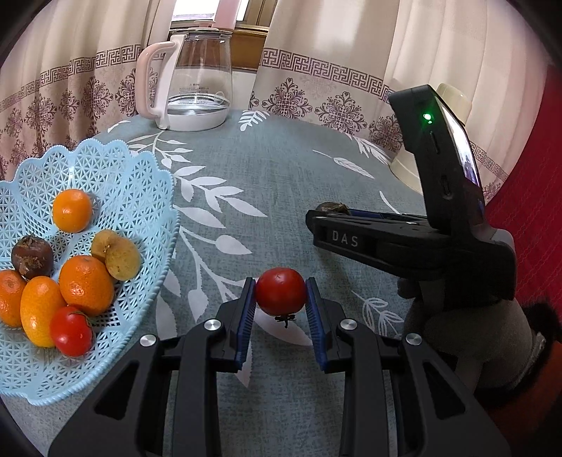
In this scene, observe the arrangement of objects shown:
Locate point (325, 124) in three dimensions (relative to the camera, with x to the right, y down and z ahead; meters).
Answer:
(0.129, -0.293, 0.539)

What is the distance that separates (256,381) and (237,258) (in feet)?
0.30

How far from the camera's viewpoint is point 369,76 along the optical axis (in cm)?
41.9

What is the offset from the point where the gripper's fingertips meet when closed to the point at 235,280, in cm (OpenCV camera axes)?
(-3.0, 0.0, 1.7)

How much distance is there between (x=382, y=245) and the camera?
0.311 feet

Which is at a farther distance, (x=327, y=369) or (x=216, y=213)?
(x=216, y=213)

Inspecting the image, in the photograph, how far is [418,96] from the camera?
0.08m

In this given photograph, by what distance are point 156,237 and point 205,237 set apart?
0.165 feet

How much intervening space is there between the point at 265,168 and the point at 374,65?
0.46 m

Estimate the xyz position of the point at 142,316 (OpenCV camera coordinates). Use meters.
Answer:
(-0.056, 0.036, 0.071)

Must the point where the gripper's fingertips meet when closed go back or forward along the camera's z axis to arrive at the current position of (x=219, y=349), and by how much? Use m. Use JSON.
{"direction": "back", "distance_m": 0.064}

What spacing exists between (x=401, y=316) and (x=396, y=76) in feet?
2.07

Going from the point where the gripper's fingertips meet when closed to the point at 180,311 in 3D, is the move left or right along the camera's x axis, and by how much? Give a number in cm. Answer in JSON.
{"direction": "left", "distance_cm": 6.1}

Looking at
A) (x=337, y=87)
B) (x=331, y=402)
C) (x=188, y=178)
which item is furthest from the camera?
(x=337, y=87)

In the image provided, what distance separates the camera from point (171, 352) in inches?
2.52

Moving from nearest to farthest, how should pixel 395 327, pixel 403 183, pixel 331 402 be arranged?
pixel 331 402 → pixel 395 327 → pixel 403 183

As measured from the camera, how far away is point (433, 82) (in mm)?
403

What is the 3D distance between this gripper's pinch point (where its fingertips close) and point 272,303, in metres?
0.02

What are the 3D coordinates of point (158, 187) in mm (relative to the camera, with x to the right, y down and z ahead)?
(-86, -31, 136)

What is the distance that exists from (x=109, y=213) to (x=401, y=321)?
0.27 meters

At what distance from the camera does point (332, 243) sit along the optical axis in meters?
0.13

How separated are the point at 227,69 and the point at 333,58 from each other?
29.5cm

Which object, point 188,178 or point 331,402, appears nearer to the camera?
point 331,402

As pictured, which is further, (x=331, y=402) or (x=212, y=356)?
(x=331, y=402)

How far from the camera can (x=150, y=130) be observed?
292 millimetres

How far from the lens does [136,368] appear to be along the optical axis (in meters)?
0.05

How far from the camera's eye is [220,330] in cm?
7.3
